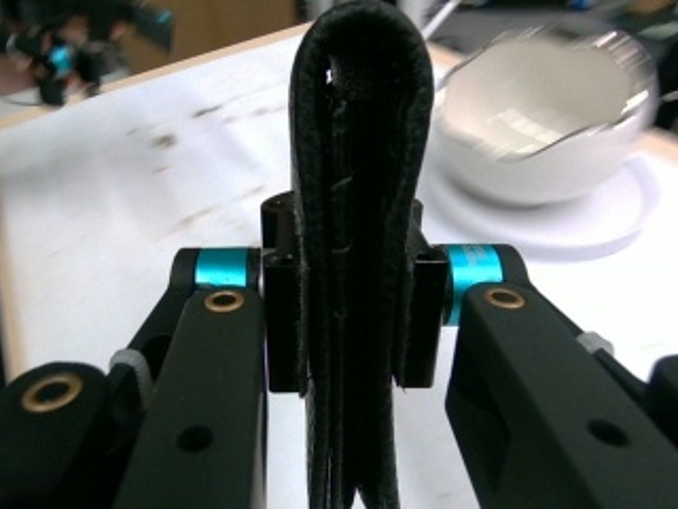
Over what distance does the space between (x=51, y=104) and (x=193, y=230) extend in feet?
0.543

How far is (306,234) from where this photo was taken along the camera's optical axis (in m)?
0.085

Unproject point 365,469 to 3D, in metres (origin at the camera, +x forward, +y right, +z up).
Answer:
(0.098, 0.005, -0.046)

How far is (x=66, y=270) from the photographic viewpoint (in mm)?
340

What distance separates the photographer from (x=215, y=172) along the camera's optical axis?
0.428 meters

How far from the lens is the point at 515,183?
0.313m

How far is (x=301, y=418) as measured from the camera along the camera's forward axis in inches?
9.86

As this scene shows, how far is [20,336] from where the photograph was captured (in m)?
0.295

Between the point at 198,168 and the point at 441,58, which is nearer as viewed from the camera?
the point at 198,168

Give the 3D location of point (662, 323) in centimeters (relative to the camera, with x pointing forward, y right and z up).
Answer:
(29.0, 19.2, -4.1)

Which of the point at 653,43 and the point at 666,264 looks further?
the point at 653,43

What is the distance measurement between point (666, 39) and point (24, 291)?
61.83 inches

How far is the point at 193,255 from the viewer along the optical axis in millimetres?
92

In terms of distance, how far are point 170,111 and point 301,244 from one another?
504 mm

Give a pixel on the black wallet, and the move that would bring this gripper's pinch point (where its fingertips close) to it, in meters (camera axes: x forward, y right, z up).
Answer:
(350,264), offset (-0.024, 0.003, 0.005)

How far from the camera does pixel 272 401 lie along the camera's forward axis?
0.258m

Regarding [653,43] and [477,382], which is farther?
[653,43]

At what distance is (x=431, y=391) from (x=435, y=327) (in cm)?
18.3

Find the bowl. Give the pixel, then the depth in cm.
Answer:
[539, 121], 37.5 cm
